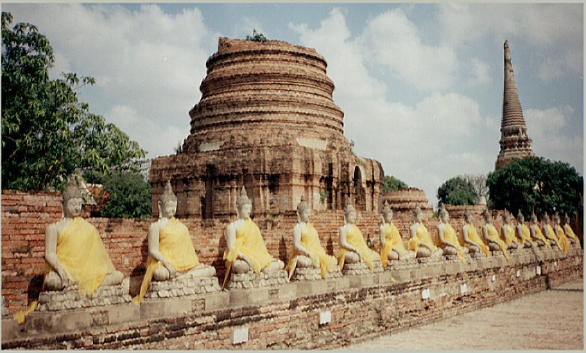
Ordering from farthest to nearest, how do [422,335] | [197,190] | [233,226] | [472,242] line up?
[197,190], [472,242], [422,335], [233,226]

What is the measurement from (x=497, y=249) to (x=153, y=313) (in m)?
10.6

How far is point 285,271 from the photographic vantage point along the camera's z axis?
8672 mm

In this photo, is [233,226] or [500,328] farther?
[500,328]

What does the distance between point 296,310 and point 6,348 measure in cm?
390

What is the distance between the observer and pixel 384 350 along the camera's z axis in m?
8.77

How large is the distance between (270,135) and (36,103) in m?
6.93

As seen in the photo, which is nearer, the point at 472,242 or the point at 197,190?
the point at 472,242

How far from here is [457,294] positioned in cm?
1247

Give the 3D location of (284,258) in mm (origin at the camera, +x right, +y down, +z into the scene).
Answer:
(-133, 1318, 9648)

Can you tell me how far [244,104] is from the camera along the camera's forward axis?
681 inches

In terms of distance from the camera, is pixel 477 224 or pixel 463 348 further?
pixel 477 224

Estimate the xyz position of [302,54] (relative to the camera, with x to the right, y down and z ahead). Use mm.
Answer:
(292, -3707, 18312)

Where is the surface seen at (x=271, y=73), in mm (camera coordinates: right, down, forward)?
(-637, -3009, 17641)

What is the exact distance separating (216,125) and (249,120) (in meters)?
1.00

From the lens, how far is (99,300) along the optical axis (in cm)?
633

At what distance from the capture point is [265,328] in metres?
7.91

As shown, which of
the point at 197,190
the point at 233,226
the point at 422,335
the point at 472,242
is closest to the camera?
the point at 233,226

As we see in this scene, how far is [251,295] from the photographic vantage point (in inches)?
311

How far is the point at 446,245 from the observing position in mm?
12867

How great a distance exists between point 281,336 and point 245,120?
982 cm

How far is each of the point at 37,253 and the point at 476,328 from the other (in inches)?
302

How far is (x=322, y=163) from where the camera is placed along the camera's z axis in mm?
16266
